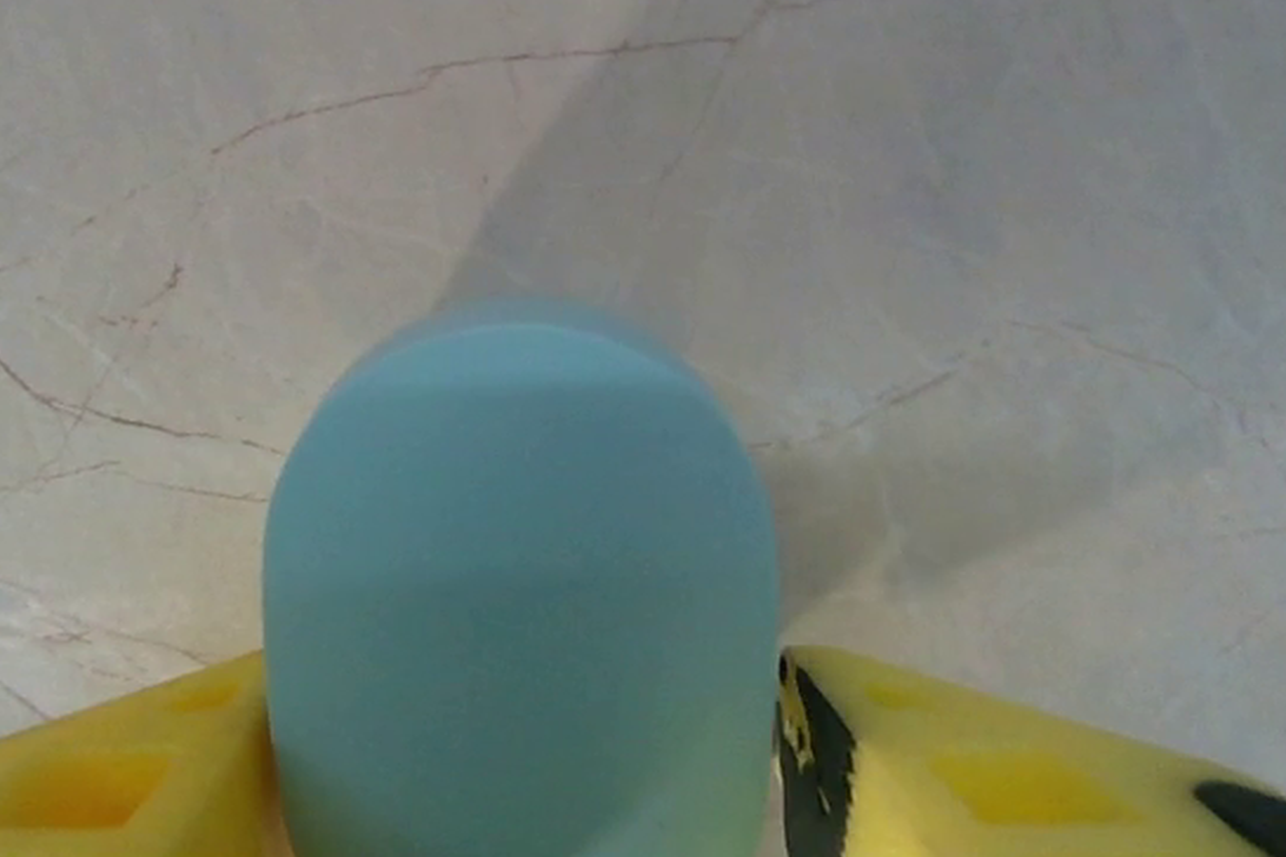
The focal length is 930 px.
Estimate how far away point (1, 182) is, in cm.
8.8
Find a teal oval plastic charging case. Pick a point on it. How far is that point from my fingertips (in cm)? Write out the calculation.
Where the fingertips would meet: at (547, 695), depth ≈ 9.3 cm
Teal oval plastic charging case: at (521, 589), depth ≈ 7.0 cm
Ahead = object depth - fingertip depth = 7.0 - 9.3 = -2.3 cm
Right of the fingertips ≈ -0.2 cm
Down from the fingertips ≈ -1.7 cm
Distance = sqrt(ahead^2 + right^2 + down^2) = sqrt((-2.3)^2 + (-0.2)^2 + (-1.7)^2) = 2.9 cm
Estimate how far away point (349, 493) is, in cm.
6.9
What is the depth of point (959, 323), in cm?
9.1
